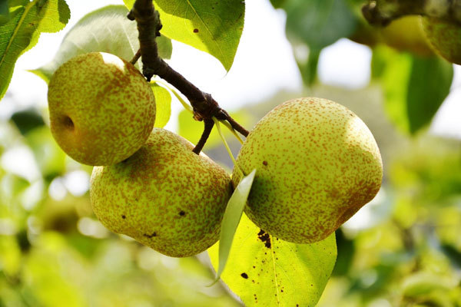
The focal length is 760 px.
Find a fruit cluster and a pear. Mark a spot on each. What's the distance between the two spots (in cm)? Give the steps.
Fruit cluster: at (191, 183), depth ≈ 39.9 cm
Pear: at (309, 170), depth ≈ 37.2 cm
Difference in the image plane ≈ 6.0 cm
Depth difference = 39.9 - 37.2 = 2.7 cm
Distance = √(difference in the image plane² + depth difference²) = √(6.0² + 2.7²) = 6.6 cm
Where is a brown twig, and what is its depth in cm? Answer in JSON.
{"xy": [203, 136], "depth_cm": 42.6}
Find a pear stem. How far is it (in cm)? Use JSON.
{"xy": [224, 140], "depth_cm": 42.9}
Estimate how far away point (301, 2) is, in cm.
49.6
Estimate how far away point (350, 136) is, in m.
0.38
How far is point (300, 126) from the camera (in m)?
0.39
